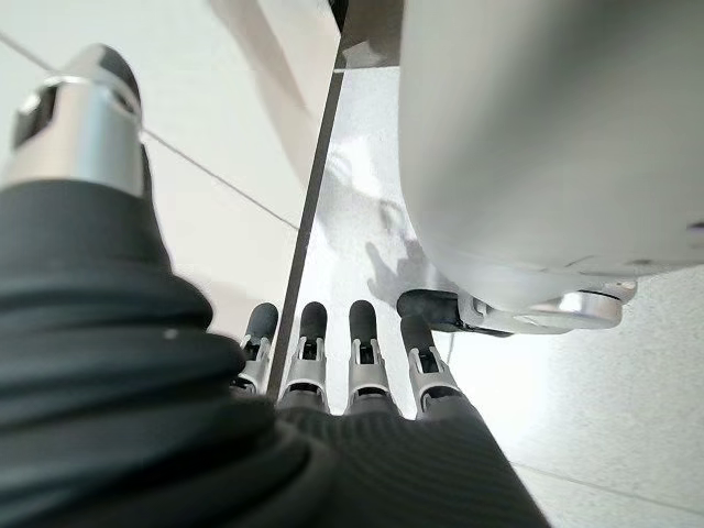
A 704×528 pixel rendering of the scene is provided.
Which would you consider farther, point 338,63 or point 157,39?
point 338,63

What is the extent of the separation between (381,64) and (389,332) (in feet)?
1.70

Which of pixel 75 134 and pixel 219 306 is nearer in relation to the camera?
pixel 75 134

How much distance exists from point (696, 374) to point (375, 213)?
1.615 ft

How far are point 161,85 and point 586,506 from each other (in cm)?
69.8

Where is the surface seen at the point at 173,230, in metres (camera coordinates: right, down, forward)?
(-0.156, -0.014, 0.352)

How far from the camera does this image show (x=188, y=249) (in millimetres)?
373

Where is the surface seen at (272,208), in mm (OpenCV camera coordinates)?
(-83, -53, 510)

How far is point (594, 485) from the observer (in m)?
0.46

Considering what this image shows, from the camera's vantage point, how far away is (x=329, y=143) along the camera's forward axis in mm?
672

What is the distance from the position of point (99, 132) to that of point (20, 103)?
24.0 cm

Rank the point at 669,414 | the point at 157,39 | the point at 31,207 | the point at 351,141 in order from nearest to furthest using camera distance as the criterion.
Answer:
1. the point at 31,207
2. the point at 157,39
3. the point at 669,414
4. the point at 351,141

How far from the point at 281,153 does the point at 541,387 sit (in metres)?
0.51

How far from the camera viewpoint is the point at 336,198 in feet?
2.10

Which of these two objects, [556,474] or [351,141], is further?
[351,141]

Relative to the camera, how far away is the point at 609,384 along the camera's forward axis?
489 mm

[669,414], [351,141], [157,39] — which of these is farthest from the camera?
[351,141]

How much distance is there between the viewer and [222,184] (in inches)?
16.19

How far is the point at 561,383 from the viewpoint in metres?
0.50

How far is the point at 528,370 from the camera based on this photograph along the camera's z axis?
50.8 centimetres

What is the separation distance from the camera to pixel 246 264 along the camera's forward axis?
1.532 ft

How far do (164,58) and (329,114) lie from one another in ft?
1.23

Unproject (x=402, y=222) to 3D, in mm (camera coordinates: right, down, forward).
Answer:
(131, -38, 607)
